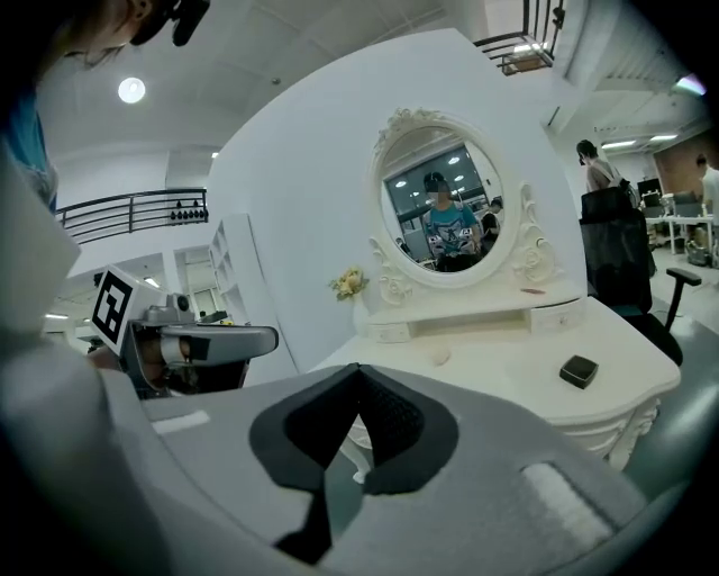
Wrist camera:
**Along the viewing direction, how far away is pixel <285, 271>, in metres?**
1.212 metres

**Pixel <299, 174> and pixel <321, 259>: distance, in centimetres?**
55.2 centimetres

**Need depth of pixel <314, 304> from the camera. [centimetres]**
110.6 centimetres

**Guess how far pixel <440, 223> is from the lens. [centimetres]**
57.8 centimetres

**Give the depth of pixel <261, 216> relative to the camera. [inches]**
49.7 inches

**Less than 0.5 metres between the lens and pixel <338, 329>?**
no

